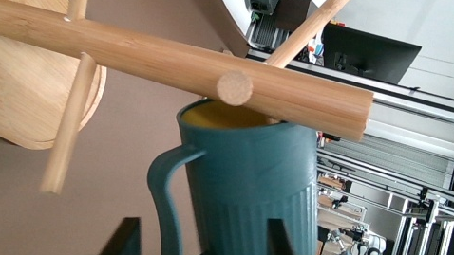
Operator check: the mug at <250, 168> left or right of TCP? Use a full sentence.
In the photo, the mug at <250, 168> is found to the right of the gripper.
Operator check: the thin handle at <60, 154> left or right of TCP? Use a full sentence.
In the photo, the thin handle at <60, 154> is found to the left of the gripper.
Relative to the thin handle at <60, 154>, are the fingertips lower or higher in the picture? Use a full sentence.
The fingertips are lower in the picture.
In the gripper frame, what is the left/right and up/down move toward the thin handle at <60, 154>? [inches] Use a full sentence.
To center the thin handle at <60, 154> on the tool axis, the gripper moves 2.8 in to the left and 1.3 in up.
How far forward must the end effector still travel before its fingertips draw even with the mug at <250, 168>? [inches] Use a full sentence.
Projected onto the approach axis, the distance from the fingertips to the mug at <250, 168> comes to 0.7 in.
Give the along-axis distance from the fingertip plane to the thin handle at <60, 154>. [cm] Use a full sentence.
Projected onto the approach axis, the distance from the fingertips to the thin handle at <60, 154> comes to 2.0 cm.
